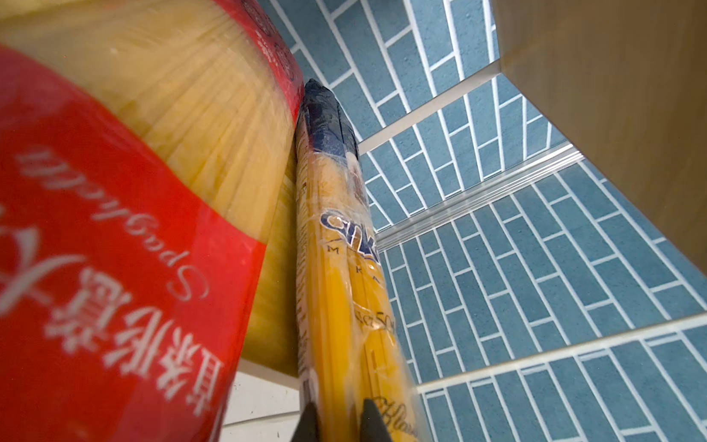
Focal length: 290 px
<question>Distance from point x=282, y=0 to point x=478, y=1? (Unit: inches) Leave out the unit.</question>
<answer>8.8</answer>
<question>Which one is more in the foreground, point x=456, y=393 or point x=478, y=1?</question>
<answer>point x=478, y=1</answer>
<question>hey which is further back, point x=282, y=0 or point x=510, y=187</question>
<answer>point x=510, y=187</answer>
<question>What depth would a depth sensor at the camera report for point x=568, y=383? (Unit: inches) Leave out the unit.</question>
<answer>17.1</answer>
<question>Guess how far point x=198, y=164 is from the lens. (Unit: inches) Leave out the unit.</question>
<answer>3.2</answer>
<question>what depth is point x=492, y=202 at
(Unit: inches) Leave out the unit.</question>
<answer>23.8</answer>
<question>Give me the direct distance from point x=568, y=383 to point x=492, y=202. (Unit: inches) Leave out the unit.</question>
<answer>12.4</answer>
